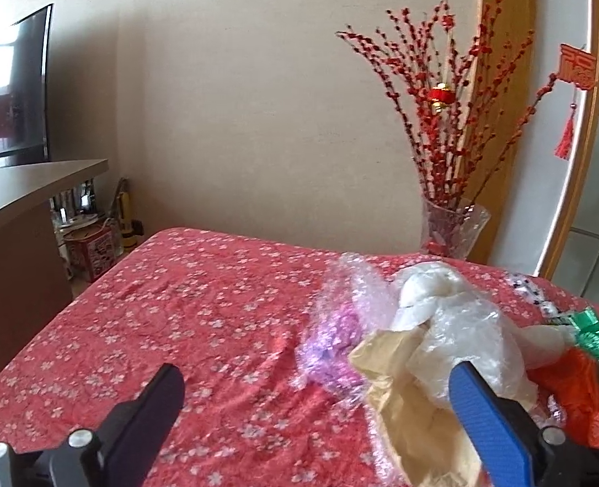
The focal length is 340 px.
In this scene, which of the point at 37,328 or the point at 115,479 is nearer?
the point at 115,479

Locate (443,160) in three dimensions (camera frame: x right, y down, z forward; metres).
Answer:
(0.247, -0.149, 0.539)

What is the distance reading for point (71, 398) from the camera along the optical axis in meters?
0.198

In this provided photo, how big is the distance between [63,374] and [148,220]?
37.18 inches

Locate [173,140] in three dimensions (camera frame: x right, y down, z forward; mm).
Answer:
(-383, -319, 952)

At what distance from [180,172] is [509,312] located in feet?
3.102

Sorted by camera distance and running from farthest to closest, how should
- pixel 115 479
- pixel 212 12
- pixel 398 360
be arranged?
1. pixel 212 12
2. pixel 398 360
3. pixel 115 479

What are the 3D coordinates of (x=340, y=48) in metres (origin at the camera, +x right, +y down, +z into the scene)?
(0.098, -0.507, 0.767)

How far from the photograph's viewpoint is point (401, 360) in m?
0.160

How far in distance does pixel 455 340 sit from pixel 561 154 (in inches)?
16.37

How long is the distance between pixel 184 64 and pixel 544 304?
3.300 ft

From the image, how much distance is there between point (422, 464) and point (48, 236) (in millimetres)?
674

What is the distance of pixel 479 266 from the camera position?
0.400m

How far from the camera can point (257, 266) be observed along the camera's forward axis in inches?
15.55

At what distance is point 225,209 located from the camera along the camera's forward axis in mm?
1019

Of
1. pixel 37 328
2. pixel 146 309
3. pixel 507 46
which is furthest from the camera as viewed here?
pixel 507 46

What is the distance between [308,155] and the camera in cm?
90.6

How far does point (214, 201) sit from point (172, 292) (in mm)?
711

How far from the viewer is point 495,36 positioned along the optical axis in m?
0.649

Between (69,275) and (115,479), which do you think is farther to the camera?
(69,275)

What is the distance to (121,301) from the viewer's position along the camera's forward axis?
0.313 m

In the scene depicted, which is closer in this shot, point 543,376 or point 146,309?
point 543,376

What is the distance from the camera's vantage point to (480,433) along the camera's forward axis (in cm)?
7.5
